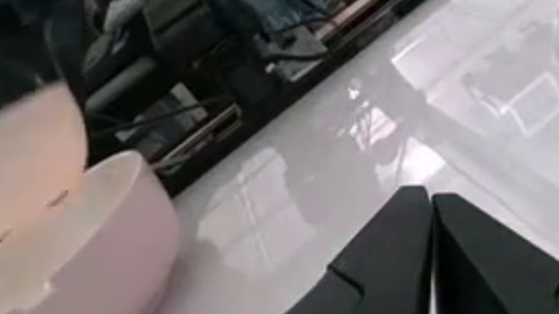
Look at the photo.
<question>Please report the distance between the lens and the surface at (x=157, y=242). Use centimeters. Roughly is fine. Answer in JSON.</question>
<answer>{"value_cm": 54}</answer>
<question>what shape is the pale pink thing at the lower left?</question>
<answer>rounded, like a bowl</answer>
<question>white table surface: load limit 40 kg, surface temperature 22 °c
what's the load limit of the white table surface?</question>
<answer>40 kg</answer>
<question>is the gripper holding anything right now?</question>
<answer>no, it doesn't seem to be holding anything.</answer>
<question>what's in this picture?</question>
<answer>a shiny white surface with pale pink rounded containers on the left, dark gripper fingers at the lower right, and a dark cluttered area with cables behind.</answer>
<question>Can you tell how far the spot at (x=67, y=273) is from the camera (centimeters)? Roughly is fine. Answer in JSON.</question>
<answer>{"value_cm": 48}</answer>
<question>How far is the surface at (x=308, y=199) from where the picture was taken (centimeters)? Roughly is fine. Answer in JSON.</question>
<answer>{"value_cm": 54}</answer>
